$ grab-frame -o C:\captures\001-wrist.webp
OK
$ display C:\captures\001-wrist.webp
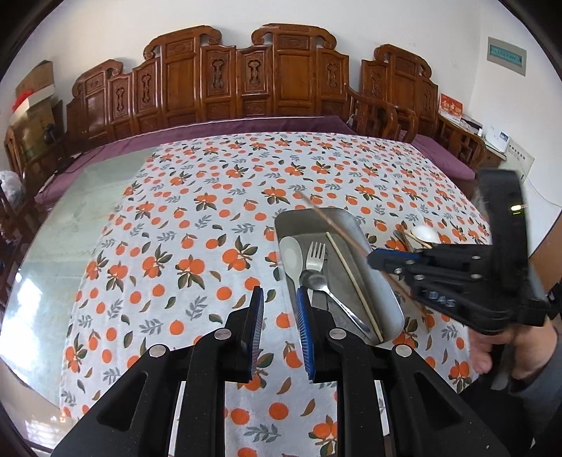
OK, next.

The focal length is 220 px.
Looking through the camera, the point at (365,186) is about 47 centimetres away.
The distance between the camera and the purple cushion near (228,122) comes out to 108 centimetres.
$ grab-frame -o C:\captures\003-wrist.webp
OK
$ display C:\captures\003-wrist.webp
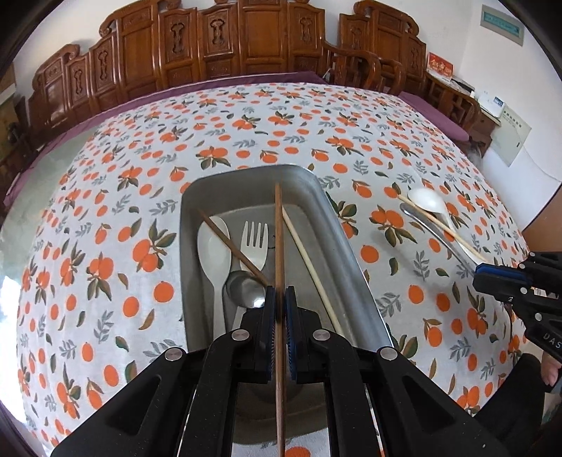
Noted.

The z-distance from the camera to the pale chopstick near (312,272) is 19 centimetres.
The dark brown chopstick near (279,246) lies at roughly 15 centimetres from the camera.
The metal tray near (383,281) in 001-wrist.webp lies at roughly 25 centimetres from the camera.
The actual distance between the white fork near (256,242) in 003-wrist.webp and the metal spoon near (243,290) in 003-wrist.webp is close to 4 centimetres.
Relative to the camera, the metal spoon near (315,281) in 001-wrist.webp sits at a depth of 29 centimetres.
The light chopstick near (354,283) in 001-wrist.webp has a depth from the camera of 29 centimetres.
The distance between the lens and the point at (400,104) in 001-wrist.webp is 115 centimetres.
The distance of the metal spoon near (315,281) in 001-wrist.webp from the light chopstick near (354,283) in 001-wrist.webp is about 6 centimetres.
